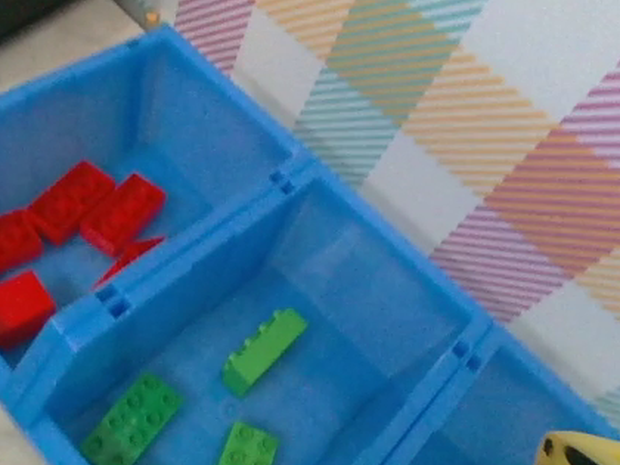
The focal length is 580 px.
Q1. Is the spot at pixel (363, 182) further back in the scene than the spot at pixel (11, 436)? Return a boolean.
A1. true

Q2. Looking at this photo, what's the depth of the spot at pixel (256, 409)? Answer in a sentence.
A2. In this image, the depth of the spot at pixel (256, 409) is roughly 39.7 cm.

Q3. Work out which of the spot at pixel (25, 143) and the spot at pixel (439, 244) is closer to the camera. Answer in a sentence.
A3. In this photo, of the spot at pixel (25, 143) and the spot at pixel (439, 244), the one closer to the camera is the spot at pixel (25, 143).

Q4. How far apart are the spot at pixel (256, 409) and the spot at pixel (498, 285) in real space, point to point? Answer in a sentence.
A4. The straight-line distance between the spot at pixel (256, 409) and the spot at pixel (498, 285) is 23.7 cm.

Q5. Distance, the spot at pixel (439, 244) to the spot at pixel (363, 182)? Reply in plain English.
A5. Straight-line distance, the spot at pixel (439, 244) to the spot at pixel (363, 182): 8.8 cm.

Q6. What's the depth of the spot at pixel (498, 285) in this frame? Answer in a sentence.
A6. The camera depth at the spot at pixel (498, 285) is 50.8 cm.

